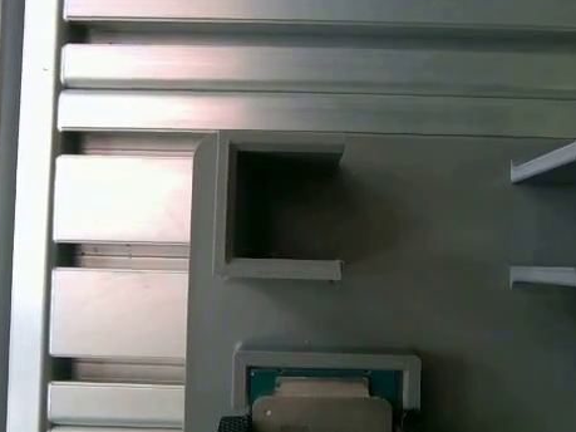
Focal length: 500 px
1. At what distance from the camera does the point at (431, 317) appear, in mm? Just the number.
164
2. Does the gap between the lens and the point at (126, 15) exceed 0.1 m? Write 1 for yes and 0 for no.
1
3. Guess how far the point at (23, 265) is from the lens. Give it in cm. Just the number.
17.5
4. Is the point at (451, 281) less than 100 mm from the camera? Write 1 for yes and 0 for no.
0
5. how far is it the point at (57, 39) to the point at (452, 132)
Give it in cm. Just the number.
14.5
